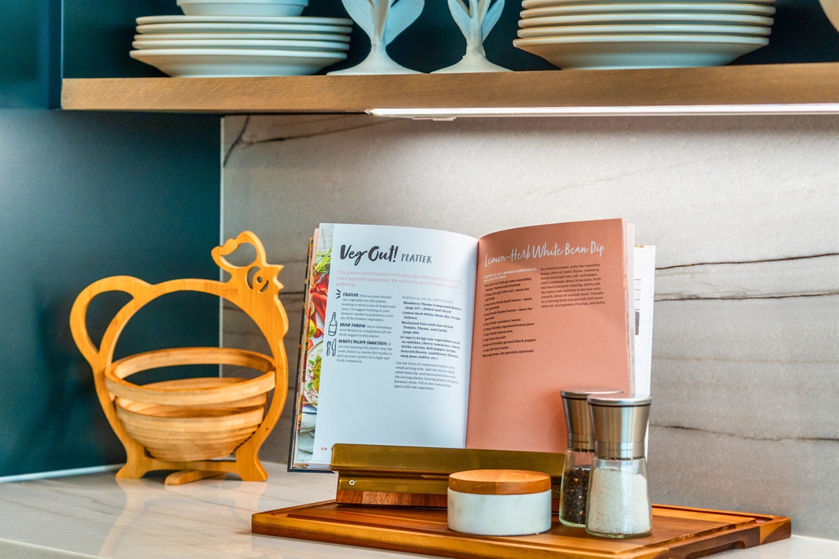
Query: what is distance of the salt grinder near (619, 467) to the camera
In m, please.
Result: 1.41 meters
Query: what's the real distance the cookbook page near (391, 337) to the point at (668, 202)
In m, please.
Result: 0.34 meters
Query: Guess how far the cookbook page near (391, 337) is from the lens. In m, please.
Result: 1.61 meters
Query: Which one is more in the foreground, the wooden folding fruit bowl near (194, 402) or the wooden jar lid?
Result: the wooden jar lid
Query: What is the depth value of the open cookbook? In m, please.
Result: 1.61 meters
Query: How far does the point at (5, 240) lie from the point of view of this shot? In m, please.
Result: 1.79 meters
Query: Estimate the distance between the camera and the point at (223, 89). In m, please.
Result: 1.70 meters
